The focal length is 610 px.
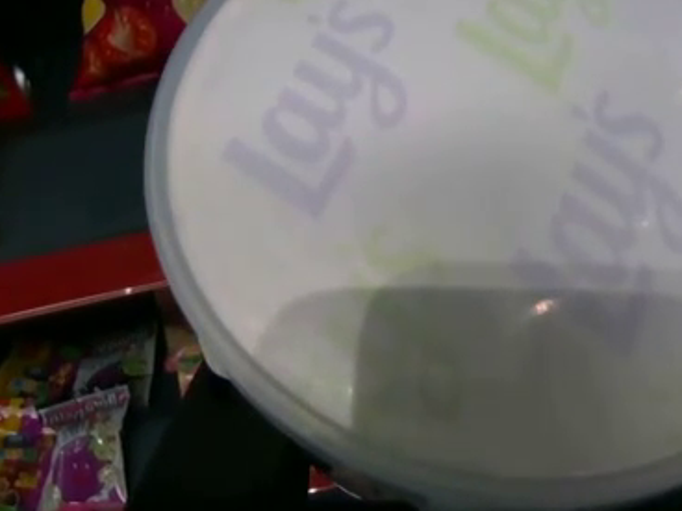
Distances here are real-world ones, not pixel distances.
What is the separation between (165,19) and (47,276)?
0.222 metres

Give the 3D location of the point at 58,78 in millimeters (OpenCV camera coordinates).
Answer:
(-251, -159, 551)

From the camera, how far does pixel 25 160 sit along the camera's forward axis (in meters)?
0.474

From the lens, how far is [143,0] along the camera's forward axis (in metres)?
0.472

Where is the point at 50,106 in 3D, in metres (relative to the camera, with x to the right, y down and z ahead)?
(-0.245, -0.127, 0.525)

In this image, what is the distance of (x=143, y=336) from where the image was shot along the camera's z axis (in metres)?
0.845

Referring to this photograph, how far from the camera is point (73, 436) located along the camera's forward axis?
2.438 feet

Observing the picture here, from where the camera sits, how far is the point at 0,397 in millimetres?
817

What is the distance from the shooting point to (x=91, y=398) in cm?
76.8

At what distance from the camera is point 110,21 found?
19.13 inches

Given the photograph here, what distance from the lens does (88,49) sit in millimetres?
508

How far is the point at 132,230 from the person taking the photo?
39.7 cm

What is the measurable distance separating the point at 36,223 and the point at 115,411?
399 mm

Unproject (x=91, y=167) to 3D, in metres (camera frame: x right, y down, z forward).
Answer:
(-0.181, -0.065, 0.454)

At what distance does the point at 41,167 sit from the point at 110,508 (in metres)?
0.421
